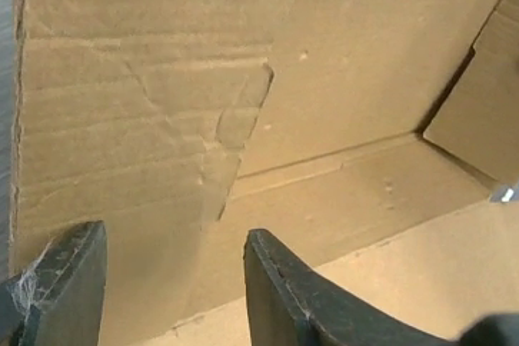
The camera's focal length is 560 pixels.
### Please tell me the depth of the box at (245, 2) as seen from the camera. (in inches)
About 4.6 inches

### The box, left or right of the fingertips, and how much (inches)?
0.6 inches right

